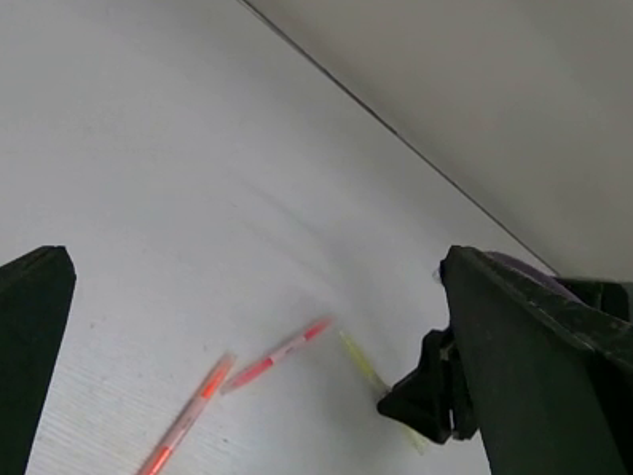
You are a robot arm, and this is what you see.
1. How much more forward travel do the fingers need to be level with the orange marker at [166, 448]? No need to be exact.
Approximately 6cm
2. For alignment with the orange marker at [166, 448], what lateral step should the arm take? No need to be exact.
Left by 8cm
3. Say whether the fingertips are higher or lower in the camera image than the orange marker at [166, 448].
Higher
